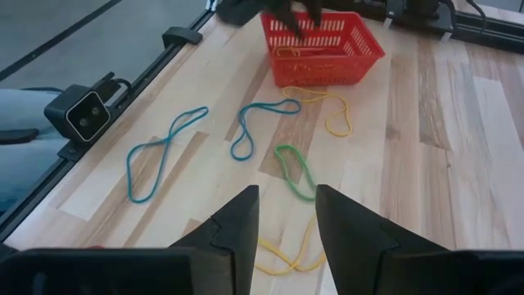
What's the approach distance from the fingertips to the red basket seen at x=326, y=60? Looks like 0.264 meters.
Please state the horizontal and vertical adjustment that aligns the gripper's axis with the red basket seen at x=326, y=60. Shift 0.069 meters right and 0.043 meters up.
